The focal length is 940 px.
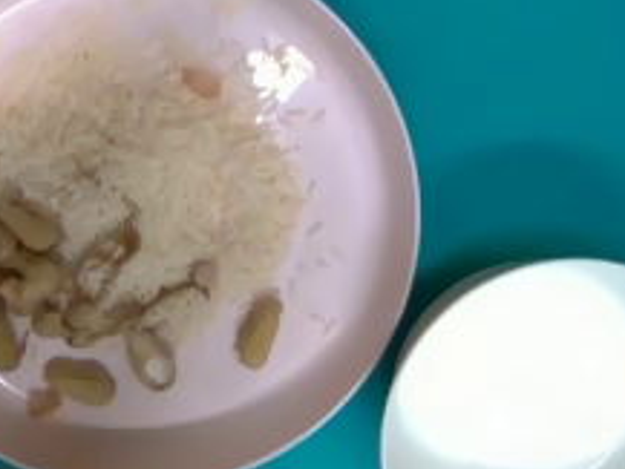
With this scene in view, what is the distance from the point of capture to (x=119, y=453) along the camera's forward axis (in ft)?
1.080

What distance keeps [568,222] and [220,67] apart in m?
0.136

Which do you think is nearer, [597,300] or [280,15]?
[280,15]

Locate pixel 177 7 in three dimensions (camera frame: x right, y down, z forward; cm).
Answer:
(-4.5, -7.5, 30.6)

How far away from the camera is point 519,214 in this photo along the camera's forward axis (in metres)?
0.336

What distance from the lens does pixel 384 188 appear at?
318 millimetres

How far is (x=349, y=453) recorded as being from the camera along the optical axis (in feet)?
1.145

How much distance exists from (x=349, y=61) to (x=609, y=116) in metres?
0.099

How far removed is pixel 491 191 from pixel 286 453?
0.121 m

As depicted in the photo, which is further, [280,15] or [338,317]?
[338,317]

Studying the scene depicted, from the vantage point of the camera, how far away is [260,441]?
1.073 feet

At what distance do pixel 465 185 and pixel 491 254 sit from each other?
0.027m

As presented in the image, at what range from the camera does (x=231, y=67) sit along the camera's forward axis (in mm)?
312

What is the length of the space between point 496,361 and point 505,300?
2.3cm

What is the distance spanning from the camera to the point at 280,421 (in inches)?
12.92

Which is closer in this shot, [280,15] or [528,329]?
[280,15]

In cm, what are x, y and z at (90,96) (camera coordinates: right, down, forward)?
(-7.3, -4.6, 30.6)

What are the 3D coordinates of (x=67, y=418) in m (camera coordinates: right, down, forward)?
(-0.086, 0.064, 0.331)

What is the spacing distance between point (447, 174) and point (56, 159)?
0.134 metres

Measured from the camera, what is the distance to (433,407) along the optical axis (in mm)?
336

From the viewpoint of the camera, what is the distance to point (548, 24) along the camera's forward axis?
324mm
